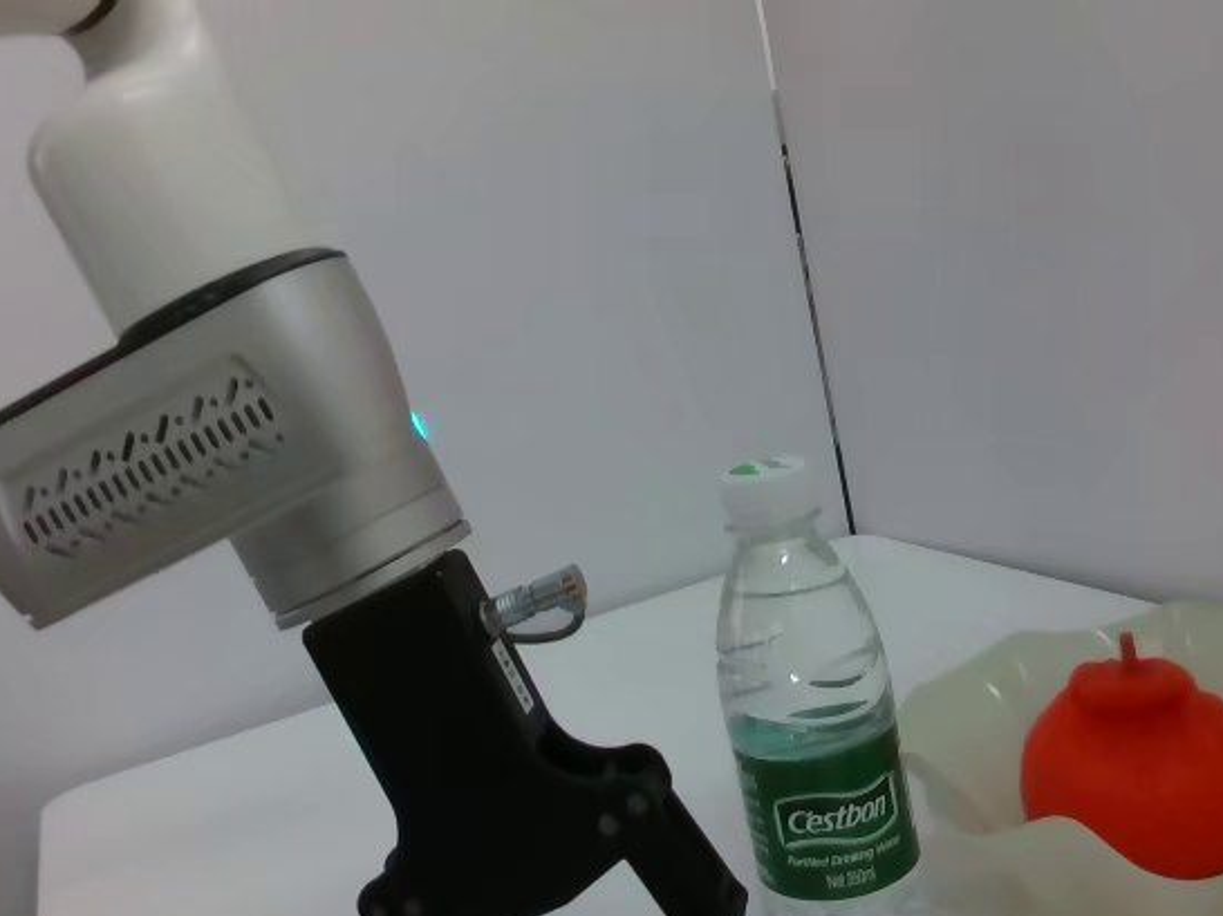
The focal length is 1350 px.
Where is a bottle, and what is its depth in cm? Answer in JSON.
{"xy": [816, 764], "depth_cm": 45.5}
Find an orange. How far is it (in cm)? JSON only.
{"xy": [1145, 773], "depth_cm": 47.9}
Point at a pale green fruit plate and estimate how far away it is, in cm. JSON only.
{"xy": [984, 706], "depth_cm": 56.5}
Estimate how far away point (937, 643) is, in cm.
77.0
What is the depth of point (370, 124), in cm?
86.0
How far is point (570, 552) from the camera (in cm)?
95.4
